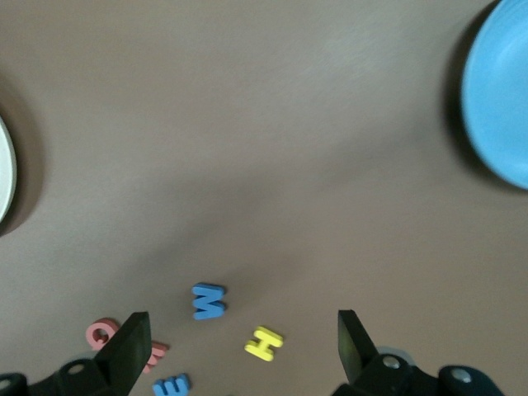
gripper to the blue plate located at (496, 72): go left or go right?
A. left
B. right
B
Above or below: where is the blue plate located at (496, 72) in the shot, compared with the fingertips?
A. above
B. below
A
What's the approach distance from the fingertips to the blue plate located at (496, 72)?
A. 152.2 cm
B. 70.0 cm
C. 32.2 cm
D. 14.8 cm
D
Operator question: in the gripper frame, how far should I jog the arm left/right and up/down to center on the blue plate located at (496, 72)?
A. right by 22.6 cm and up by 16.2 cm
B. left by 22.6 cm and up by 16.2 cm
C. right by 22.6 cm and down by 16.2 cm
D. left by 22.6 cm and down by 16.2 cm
A
